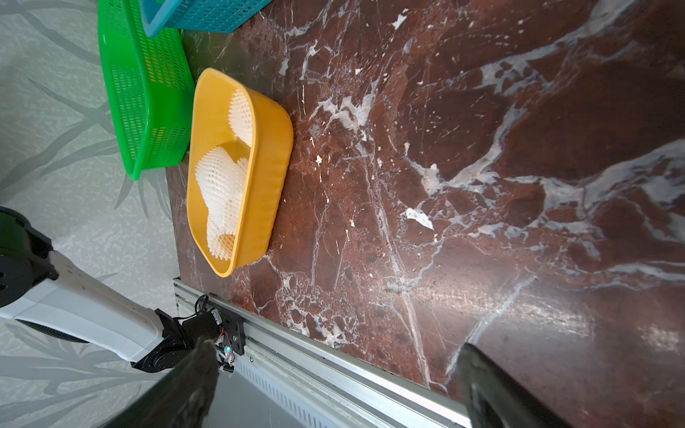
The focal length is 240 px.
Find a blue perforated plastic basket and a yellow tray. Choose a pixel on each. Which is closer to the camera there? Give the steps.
Blue perforated plastic basket: pixel (203, 15), depth: about 30.2 cm
Yellow tray: pixel (272, 125), depth: about 27.0 cm
Compare the depths: 27.0 < 30.2
Closer: yellow tray
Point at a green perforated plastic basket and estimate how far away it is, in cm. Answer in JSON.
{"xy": [148, 81], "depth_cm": 38.3}
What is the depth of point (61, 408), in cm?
56.2
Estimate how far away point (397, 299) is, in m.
0.24
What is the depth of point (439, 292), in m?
0.21
